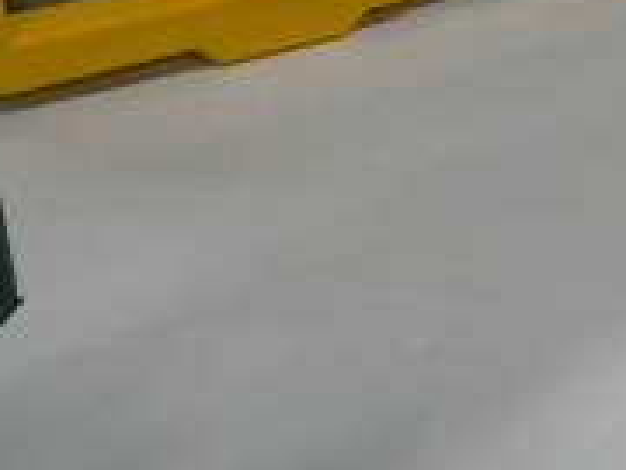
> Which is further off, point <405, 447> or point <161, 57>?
point <161, 57>
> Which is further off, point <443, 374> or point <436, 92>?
point <436, 92>
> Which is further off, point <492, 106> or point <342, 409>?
point <492, 106>
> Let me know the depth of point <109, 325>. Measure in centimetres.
About 16.9 cm.
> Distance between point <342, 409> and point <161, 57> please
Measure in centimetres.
It's about 13.9 cm.
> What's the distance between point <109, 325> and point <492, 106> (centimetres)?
Somewhere around 14.1 cm.
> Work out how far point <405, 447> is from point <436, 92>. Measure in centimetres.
Estimated: 13.1 cm.
